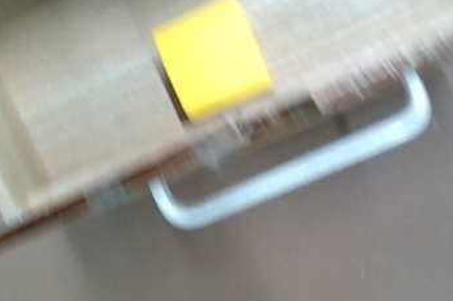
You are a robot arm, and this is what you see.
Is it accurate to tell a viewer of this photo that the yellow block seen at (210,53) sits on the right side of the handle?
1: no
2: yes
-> 1
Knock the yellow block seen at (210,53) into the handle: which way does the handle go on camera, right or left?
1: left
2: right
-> 2
